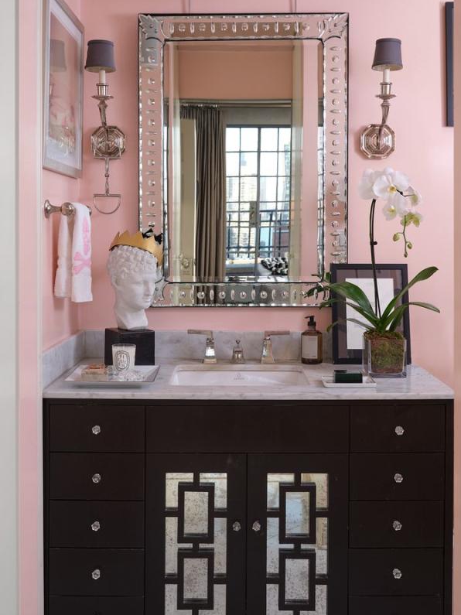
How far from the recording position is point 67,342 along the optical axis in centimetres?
253

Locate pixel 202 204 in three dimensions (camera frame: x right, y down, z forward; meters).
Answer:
(-0.11, -0.41, 2.66)

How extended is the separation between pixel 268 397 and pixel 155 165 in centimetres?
104

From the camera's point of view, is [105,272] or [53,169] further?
[105,272]

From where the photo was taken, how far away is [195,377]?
102 inches

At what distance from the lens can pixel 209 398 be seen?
87.4 inches

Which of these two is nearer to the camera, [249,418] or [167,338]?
[249,418]

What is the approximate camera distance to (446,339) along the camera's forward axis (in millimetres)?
2724

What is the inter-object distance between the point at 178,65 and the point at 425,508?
1.83 meters

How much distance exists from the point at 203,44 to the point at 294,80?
1.27 feet

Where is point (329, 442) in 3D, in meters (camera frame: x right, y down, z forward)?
(0.32, 0.43, 2.24)

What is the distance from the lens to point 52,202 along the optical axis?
91.7 inches

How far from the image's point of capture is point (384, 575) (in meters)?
2.27

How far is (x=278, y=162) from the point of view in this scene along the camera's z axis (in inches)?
103

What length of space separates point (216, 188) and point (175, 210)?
187mm

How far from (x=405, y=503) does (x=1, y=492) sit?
1.40m

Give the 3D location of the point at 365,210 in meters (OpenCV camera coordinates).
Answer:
(0.54, -0.39, 2.68)

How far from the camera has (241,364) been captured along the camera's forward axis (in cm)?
267

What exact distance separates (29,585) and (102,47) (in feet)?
6.00

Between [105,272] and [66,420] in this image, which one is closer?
[66,420]

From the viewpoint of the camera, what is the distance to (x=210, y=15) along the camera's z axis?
2.59 meters
